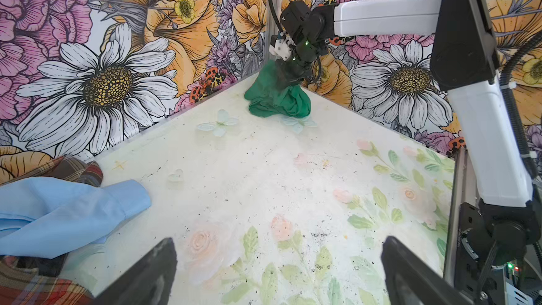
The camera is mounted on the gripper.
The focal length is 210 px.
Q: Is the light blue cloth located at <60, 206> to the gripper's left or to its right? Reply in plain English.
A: To reach the light blue cloth located at <60, 206>, the hand has to go left.
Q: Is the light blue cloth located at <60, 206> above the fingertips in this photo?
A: Yes.
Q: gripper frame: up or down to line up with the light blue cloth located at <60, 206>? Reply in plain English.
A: In the gripper frame, pointing straight at the light blue cloth located at <60, 206> requires the gripper to move down.
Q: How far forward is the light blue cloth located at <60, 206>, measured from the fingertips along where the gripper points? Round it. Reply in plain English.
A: The forward offset of the light blue cloth located at <60, 206> from the gripper's fingertips along the approach axis is 0.19 meters.
